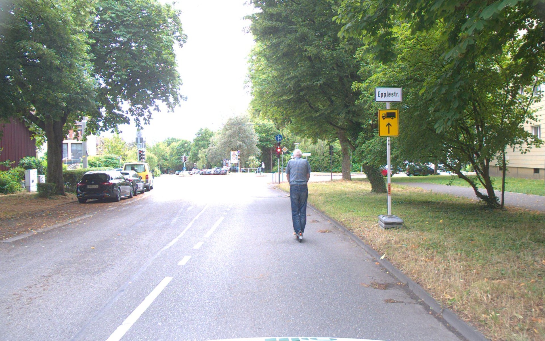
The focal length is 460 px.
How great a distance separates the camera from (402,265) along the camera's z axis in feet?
22.2

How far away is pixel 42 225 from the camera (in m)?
12.7

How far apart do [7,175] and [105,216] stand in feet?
53.1

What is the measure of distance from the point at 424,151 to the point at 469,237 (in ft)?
16.7

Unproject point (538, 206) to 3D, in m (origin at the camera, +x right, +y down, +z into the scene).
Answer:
(7.66, 1.07, 13.43)

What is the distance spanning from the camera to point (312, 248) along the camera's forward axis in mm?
8794

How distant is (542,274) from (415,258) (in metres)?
1.75

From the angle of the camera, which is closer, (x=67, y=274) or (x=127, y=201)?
(x=67, y=274)

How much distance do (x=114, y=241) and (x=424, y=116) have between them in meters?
8.03

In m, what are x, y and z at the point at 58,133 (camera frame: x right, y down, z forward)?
(-10.66, -1.58, 22.34)

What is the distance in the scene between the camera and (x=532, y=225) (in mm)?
9636

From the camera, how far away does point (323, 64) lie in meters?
17.2

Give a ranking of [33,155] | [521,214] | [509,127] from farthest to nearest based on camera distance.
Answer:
[33,155]
[521,214]
[509,127]

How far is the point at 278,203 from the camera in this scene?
19.9 metres

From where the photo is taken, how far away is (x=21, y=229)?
38.8ft

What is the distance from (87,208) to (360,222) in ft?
39.2

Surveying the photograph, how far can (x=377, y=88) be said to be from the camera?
10.3 m

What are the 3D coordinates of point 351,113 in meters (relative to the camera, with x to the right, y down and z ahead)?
(2.97, -2.05, 18.25)

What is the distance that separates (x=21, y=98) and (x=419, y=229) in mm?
12132

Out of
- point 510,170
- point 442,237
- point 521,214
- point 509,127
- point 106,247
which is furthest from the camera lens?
point 510,170

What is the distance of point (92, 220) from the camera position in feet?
44.9

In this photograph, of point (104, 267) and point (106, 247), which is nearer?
point (104, 267)

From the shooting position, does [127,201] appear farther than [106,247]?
Yes
